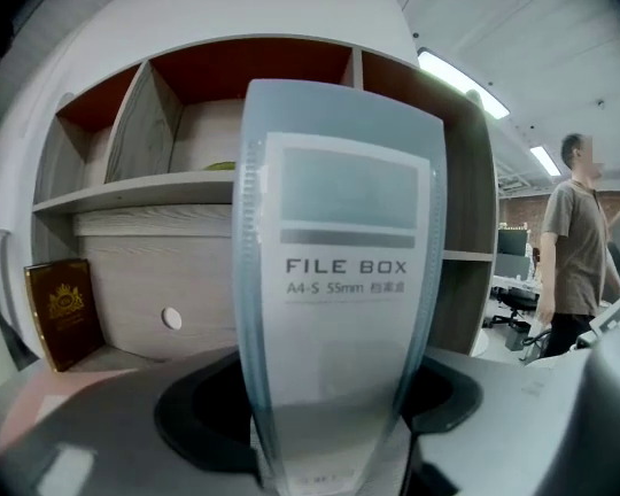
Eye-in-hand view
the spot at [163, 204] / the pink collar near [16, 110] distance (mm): No pink collar in this image
the spot at [449, 325] → the spot at [457, 128] length (mm): 402
